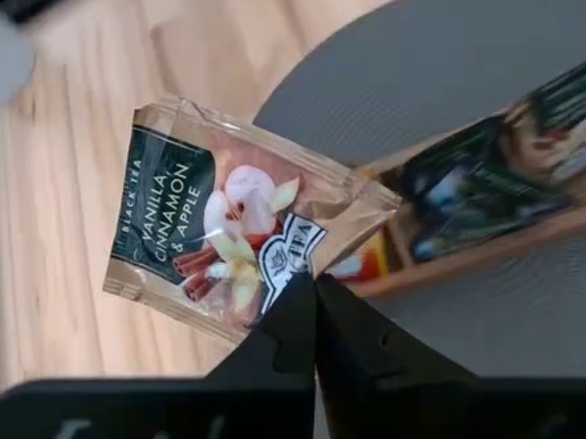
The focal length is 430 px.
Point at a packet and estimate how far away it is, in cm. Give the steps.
Pixel: (247, 211)
Edges: (198, 326), (276, 135)
Size in the image = √((276 - 198)² + (326 - 135)²) = 206 px
Actual size ≈ 5.9 cm
Depth = focal length × actual size / size in the image = 430 × 5.9 / 206 = 12.3 cm
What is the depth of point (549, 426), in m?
0.04
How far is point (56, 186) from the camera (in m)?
0.45
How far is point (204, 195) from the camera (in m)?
0.12
